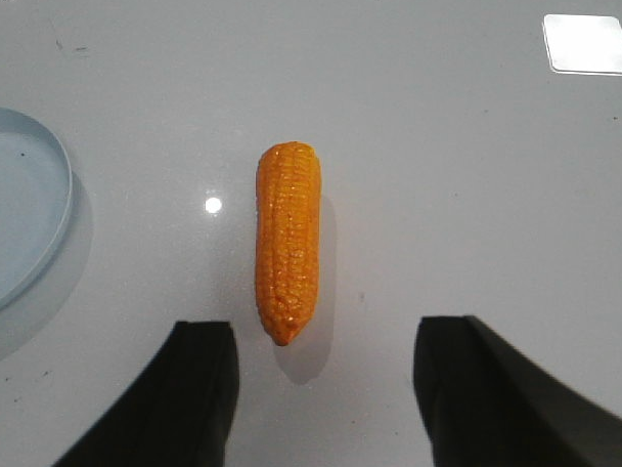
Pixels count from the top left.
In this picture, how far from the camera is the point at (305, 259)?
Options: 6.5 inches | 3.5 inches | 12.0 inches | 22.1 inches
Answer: 12.0 inches
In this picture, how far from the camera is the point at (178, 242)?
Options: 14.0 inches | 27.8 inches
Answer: 14.0 inches
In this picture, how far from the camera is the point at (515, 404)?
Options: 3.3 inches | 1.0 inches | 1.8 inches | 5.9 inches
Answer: 3.3 inches
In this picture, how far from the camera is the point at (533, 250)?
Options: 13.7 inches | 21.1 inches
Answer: 13.7 inches
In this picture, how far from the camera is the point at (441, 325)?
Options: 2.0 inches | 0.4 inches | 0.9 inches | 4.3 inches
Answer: 4.3 inches
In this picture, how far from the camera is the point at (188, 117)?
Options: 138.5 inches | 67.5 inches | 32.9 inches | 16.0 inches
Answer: 16.0 inches
